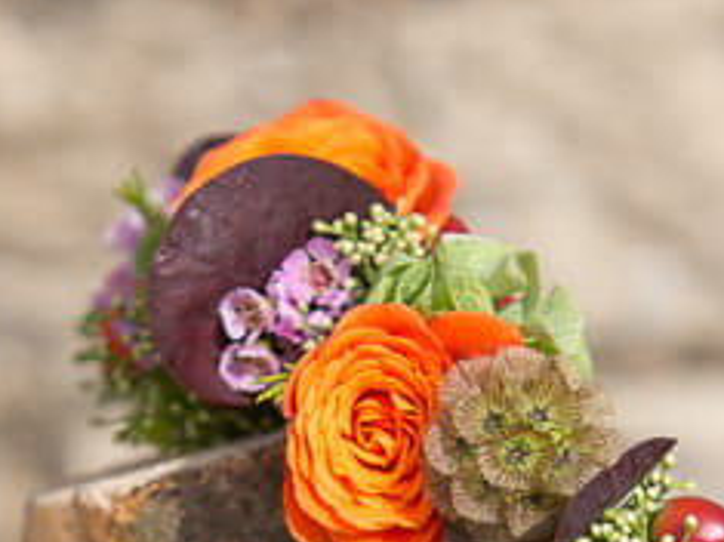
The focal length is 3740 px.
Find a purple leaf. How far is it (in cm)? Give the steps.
Pixel: (235, 254)
Edges: (158, 355), (309, 158)
Span in pixels = √((309 - 158)² + (355 - 158)²) = 248 px
Real span ≈ 4.9 cm
Depth = focal length × real span / span in pixels = 3740 × 4.9 / 248 = 73.9 cm
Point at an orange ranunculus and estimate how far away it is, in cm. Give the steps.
Pixel: (343, 152)
Edges: (226, 137), (457, 177)
Span in pixels = √((457 - 226)² + (177 - 137)²) = 234 px
Real span ≈ 4.8 cm
Depth = focal length × real span / span in pixels = 3740 × 4.8 / 234 = 76.7 cm
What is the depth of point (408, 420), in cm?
70.5
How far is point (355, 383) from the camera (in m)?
0.705
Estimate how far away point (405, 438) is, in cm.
70.3
